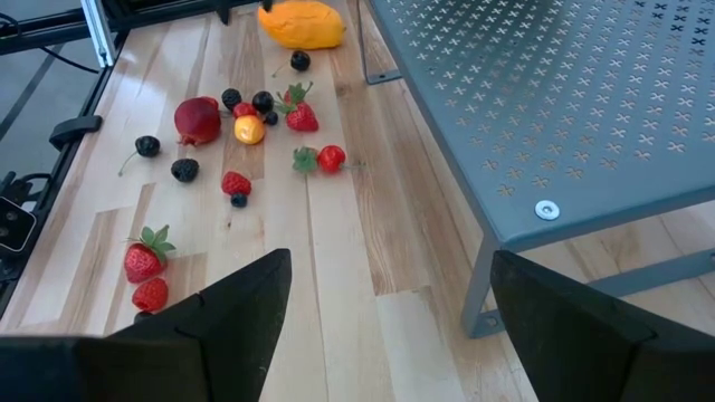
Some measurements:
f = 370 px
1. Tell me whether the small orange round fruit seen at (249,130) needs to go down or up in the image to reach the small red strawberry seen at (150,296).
down
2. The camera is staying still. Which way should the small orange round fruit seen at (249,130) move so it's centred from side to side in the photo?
right
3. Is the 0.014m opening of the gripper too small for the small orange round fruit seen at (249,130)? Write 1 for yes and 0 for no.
1
